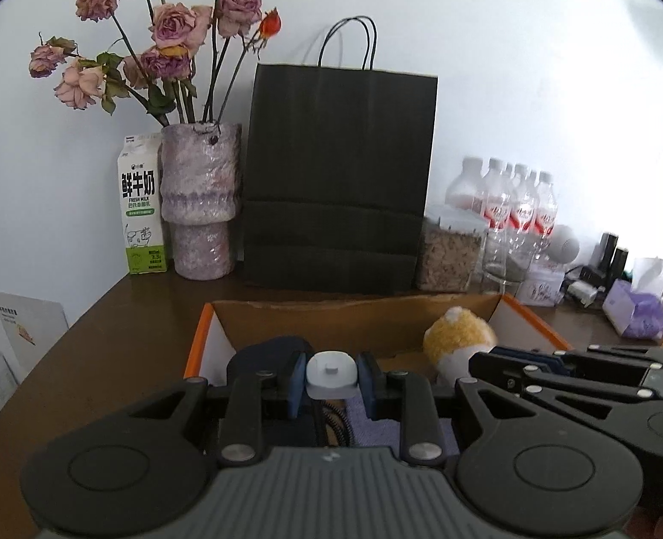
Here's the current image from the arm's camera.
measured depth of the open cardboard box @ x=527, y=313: 29.9 centimeters.
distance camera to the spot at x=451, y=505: 4.0 centimeters.
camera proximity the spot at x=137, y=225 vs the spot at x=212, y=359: The spot at x=212, y=359.
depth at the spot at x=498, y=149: 50.6 centimeters.
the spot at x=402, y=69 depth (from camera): 45.4 centimeters.
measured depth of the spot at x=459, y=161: 52.0 centimeters.
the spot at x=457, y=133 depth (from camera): 49.8 centimeters.
